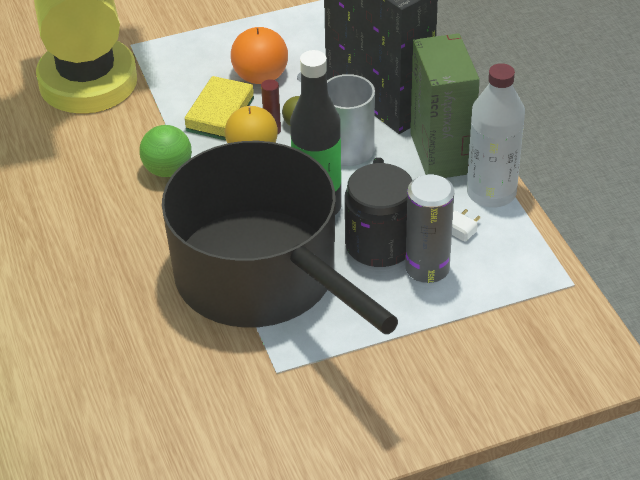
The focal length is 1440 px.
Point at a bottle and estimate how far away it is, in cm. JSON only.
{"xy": [496, 140], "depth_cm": 172.2}
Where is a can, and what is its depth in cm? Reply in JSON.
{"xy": [429, 228], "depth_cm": 164.1}
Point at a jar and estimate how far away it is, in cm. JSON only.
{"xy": [377, 214], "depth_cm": 166.7}
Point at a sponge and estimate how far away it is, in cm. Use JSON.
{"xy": [217, 106], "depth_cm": 191.2}
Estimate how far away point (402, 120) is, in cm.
188.8
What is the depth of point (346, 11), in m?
1.861
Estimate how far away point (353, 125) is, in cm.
181.2
